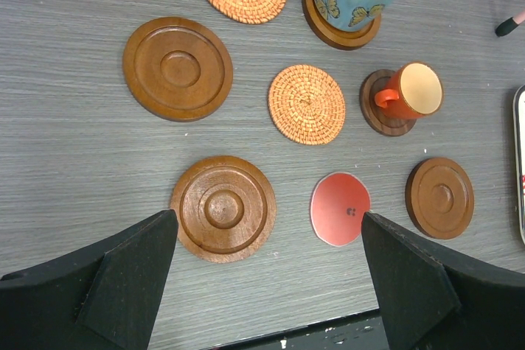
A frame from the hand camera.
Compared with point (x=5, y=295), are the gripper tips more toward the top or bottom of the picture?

Top.

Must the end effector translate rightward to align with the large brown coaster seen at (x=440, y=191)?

Yep.

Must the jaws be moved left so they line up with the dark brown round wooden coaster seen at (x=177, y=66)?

Yep.

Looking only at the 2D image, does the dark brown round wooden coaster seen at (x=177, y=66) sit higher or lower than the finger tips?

Higher.

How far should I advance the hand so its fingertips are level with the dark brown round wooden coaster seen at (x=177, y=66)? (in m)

0.217 meters.

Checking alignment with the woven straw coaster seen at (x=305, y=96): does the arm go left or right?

Right.

